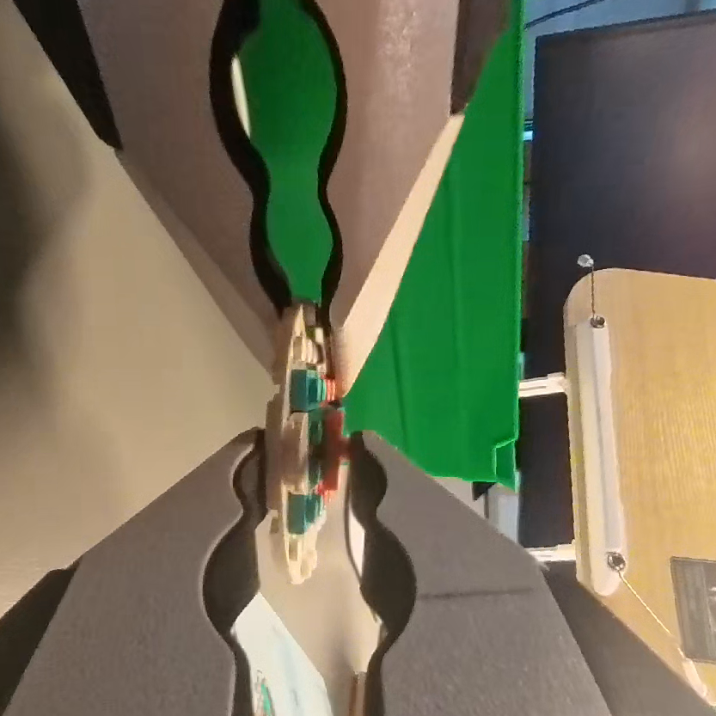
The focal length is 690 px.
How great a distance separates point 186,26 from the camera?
12.5 cm

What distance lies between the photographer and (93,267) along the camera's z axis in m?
0.173

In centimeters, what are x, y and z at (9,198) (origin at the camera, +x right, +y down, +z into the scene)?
(-7.1, -3.0, 14.4)

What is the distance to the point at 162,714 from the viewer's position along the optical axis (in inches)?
2.63

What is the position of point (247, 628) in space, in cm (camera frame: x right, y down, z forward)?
(-3.9, 9.5, 22.4)

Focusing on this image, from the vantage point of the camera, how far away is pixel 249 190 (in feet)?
0.445

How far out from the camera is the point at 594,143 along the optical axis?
135.3cm

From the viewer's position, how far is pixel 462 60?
12.8 cm

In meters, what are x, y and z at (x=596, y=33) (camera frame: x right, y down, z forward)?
(0.369, -0.487, 1.265)

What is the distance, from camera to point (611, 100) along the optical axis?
4.296 ft

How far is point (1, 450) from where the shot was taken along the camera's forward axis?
0.431 ft

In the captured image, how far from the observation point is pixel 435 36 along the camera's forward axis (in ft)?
0.415
